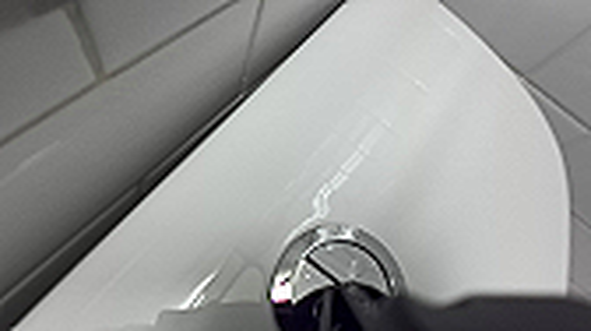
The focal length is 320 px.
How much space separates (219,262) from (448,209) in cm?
11.6

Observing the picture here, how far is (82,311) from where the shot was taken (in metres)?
0.106

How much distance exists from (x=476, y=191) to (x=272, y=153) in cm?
11.1

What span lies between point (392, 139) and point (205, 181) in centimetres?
9.9

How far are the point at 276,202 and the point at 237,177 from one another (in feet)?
0.065

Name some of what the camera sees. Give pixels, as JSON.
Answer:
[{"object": "round shiny flush button", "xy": [339, 265]}]

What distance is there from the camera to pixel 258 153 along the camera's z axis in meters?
0.144

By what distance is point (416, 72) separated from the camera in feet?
0.640

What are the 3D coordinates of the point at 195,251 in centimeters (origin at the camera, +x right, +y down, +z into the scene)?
(-3.7, 3.0, 12.1)

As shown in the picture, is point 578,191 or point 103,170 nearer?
point 103,170

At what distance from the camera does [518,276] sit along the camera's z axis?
152mm

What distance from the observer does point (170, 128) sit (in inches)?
5.98

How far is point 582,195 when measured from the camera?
1.006ft

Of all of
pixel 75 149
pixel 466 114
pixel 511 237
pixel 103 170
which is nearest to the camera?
pixel 75 149

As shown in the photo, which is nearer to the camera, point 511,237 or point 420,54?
point 511,237

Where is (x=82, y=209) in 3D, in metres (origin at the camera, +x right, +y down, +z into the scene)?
(-0.091, 0.015, 0.136)

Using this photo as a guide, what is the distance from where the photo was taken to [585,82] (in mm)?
252

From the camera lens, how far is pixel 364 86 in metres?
0.178
